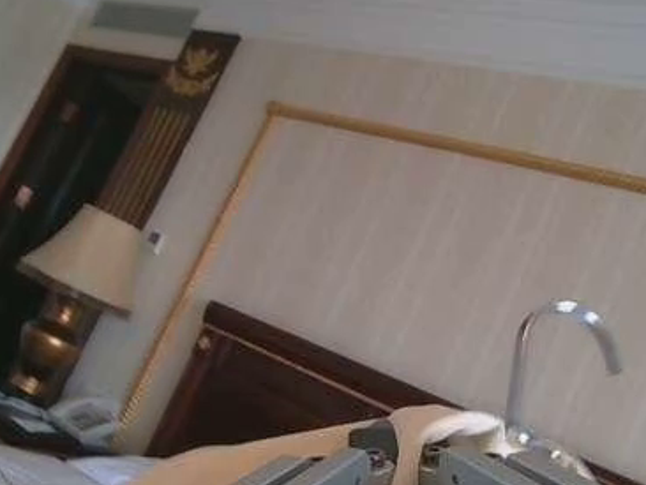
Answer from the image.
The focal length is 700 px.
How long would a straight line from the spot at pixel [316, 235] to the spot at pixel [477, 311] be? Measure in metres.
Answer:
around 0.7 metres
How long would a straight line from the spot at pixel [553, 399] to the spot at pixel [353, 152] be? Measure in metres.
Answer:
around 1.1 metres
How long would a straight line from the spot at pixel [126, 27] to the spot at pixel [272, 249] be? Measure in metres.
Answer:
around 1.7 metres
